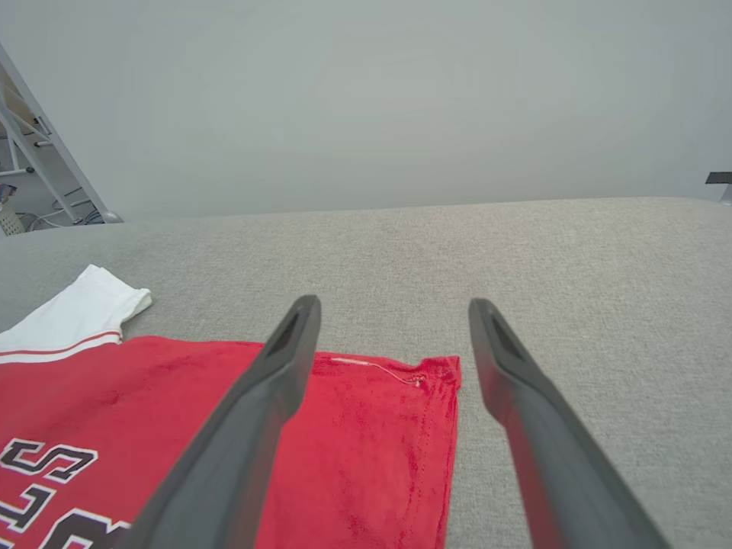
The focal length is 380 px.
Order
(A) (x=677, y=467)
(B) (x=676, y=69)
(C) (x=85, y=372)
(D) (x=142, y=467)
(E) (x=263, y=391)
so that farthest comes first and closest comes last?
(B) (x=676, y=69)
(C) (x=85, y=372)
(D) (x=142, y=467)
(A) (x=677, y=467)
(E) (x=263, y=391)

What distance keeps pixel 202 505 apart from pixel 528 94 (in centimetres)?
59.5

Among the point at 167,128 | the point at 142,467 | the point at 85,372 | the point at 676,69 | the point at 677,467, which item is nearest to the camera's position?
the point at 677,467

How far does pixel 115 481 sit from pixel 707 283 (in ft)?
1.483

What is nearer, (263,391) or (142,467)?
(263,391)

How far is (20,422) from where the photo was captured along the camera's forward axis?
0.269 metres

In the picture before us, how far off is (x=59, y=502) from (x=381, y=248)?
0.986ft

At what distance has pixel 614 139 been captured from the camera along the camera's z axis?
0.529 m

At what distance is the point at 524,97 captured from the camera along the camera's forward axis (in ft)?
1.688

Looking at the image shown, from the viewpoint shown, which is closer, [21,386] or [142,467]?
[142,467]

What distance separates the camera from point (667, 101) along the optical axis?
48.3 centimetres

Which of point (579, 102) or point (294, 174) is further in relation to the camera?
point (294, 174)

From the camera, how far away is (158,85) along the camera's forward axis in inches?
23.81

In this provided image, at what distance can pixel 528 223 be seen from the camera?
0.386 metres

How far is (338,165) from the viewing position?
640 mm

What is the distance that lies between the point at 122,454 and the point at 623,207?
1.643 ft

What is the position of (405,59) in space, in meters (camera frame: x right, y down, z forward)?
(0.054, -0.296, 0.508)

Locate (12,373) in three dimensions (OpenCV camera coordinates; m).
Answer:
(-0.296, 0.083, 0.312)

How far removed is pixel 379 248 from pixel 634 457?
0.843 ft

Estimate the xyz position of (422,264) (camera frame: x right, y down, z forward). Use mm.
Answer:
(52, -9, 344)

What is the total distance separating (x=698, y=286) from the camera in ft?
0.935

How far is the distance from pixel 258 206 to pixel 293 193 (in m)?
0.084

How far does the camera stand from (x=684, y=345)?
24.5cm
